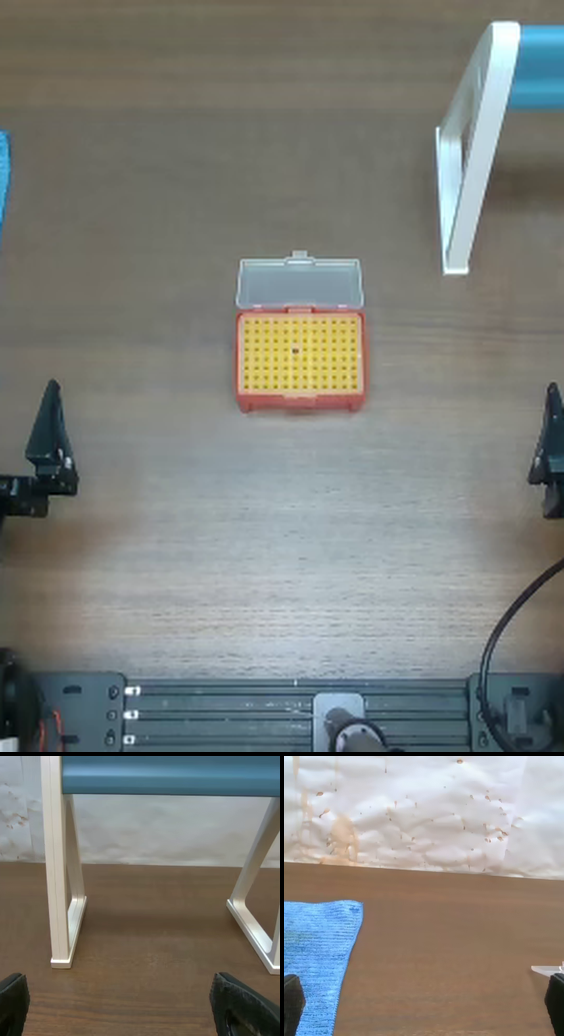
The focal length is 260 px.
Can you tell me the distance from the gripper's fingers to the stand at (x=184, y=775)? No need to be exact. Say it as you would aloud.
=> Twenty-four centimetres
